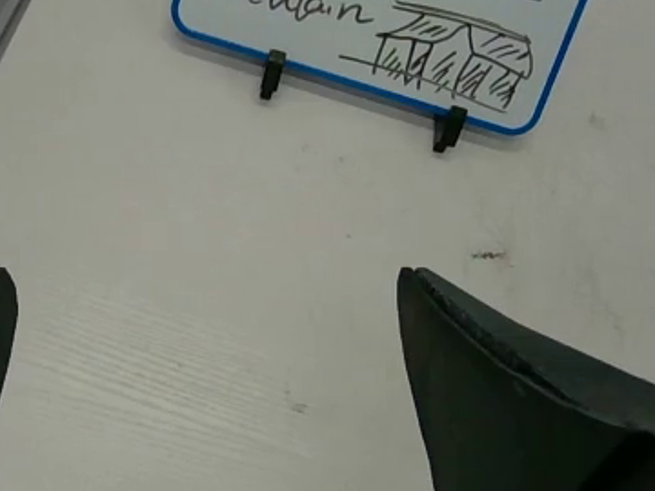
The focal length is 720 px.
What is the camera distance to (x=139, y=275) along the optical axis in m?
0.49

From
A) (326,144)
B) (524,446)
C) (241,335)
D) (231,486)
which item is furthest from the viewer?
(326,144)

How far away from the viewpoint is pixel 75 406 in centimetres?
44.9

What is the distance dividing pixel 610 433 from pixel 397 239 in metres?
0.47

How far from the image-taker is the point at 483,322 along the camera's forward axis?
0.11 m

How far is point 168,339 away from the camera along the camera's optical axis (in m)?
0.48

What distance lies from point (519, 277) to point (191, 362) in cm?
25.2

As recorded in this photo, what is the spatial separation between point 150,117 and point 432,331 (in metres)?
0.44

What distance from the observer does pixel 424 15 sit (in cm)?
54.5

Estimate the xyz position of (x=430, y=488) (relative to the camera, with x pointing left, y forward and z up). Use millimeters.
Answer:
(-66, 489, -158)

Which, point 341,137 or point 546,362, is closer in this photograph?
point 546,362

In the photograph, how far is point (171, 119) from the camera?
0.53m

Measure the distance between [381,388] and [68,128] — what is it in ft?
0.96

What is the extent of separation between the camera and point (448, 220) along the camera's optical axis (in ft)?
1.84

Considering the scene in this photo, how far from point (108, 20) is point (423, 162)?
27.5 cm

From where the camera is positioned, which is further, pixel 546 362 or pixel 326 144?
pixel 326 144

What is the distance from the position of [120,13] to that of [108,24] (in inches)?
0.59

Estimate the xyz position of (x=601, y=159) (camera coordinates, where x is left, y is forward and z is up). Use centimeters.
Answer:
(-22.3, 61.5, 7.2)

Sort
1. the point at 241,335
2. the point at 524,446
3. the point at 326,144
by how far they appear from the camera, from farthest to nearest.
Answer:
the point at 326,144 → the point at 241,335 → the point at 524,446

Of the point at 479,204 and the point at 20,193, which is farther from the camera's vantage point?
the point at 479,204

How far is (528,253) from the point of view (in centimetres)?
56.7

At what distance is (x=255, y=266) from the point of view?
510 mm

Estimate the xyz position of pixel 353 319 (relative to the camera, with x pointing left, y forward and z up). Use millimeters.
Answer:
(-17, 515, -51)
